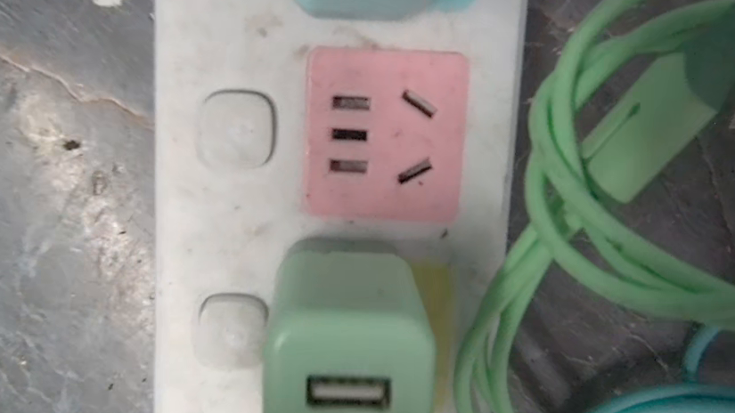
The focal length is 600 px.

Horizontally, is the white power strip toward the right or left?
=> left
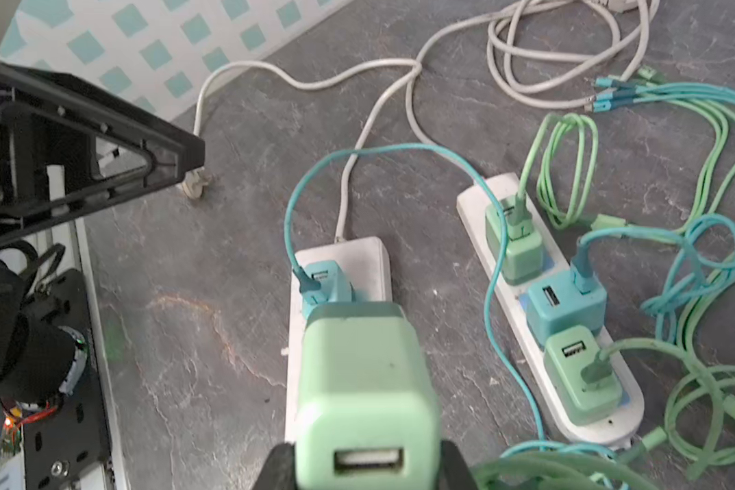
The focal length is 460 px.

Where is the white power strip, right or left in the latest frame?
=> right
